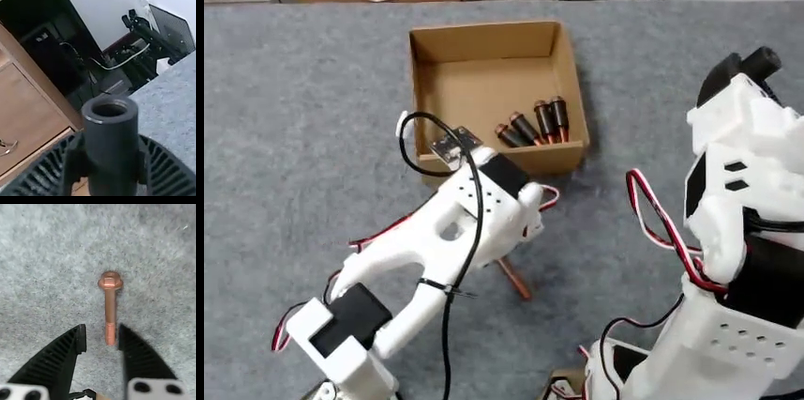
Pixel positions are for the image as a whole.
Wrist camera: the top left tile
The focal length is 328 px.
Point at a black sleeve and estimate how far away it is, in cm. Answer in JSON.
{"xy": [110, 147], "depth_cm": 11.5}
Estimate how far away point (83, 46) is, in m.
1.634
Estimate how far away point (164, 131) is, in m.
0.459
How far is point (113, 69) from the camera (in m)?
1.645
